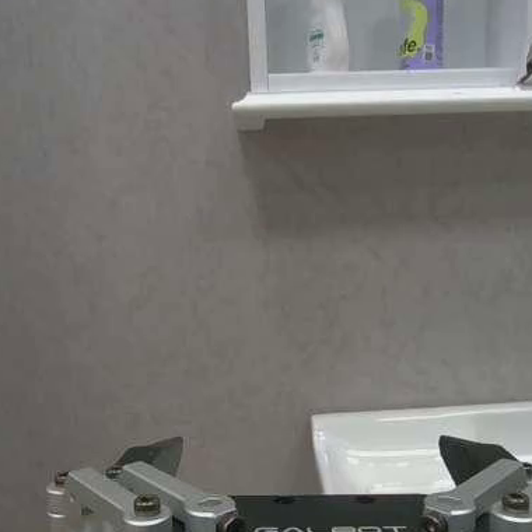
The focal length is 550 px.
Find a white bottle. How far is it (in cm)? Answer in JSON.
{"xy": [326, 44], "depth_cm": 56.3}
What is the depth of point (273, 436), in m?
0.740
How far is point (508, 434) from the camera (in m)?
0.722
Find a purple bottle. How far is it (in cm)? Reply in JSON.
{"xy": [423, 39], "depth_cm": 56.5}
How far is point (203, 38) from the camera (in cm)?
62.9
